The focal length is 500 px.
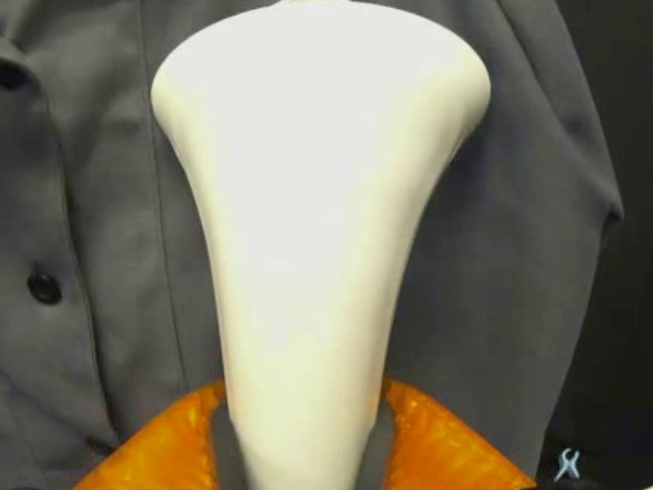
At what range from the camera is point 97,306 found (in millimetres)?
181

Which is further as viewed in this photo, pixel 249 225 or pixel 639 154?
pixel 639 154

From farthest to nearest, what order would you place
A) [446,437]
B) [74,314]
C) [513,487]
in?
1. [74,314]
2. [446,437]
3. [513,487]

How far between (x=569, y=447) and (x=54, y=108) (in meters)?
1.63

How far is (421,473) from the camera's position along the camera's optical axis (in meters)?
0.10

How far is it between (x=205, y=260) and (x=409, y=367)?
3.62 inches

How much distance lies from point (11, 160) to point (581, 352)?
4.173 feet

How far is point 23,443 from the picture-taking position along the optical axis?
20.2cm

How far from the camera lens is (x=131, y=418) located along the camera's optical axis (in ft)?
0.64

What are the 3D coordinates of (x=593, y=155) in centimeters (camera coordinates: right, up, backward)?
(9.9, 3.3, -16.0)

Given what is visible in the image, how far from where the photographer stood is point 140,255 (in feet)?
0.58

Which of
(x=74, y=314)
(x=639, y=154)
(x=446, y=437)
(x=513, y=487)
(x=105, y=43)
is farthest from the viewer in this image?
(x=639, y=154)

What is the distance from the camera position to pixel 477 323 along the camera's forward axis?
0.593ft

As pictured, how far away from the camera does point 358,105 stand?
115mm

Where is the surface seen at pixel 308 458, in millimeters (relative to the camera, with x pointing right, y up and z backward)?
(-4, -58, -106)

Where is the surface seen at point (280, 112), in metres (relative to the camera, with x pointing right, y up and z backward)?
(-0.011, 0.036, -0.114)

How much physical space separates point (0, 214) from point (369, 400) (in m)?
0.16

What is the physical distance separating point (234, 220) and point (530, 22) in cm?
13.0

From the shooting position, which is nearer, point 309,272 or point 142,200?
point 309,272

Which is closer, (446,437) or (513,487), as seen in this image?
(513,487)

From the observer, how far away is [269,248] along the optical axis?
4.47 inches

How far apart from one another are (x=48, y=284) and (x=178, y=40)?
0.12 meters

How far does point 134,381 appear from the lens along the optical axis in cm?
18.8
